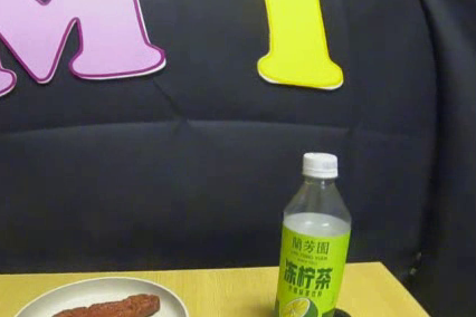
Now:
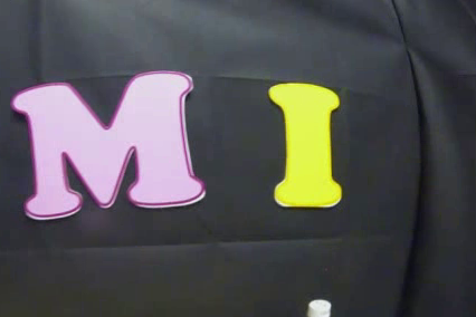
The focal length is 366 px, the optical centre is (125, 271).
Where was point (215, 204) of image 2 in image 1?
[181, 79]
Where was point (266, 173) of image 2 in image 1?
[244, 45]
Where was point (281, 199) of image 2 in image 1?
[265, 74]
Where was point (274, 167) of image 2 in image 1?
[254, 41]
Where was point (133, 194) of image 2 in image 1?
[76, 66]
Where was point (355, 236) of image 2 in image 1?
[365, 130]
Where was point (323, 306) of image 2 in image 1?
[325, 158]
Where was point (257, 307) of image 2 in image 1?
[241, 204]
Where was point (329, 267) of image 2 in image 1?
hidden
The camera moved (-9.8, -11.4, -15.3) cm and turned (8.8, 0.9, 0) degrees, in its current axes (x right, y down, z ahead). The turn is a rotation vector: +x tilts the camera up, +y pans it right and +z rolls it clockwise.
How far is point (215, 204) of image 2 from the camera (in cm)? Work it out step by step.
Match in image 1: (181, 79)
Lens distortion: too large to triangulate
Depth ≈ 67.7 cm
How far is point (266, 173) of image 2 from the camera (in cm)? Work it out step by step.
Match in image 1: (244, 45)
Lens distortion: too large to triangulate
Depth ≈ 65.1 cm
